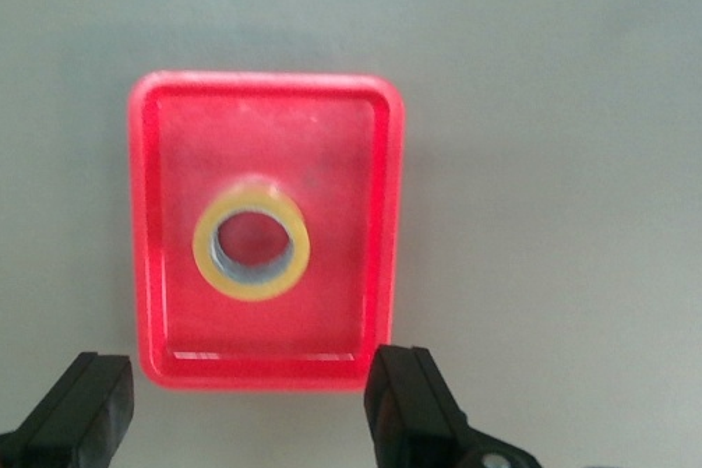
### If your backpack had only a little room left, which would be easier to squeeze in: the red tray at (267, 172) or the tape at (239, 281)?
The tape.

### If you moved each item into the custom-cut foam slot meant for the other, which would drop in easily, the tape at (239, 281) or the red tray at (267, 172)?
The tape.

### To keep the tape at (239, 281) in view, which half of the photo should you cover, the left or right?
Right.

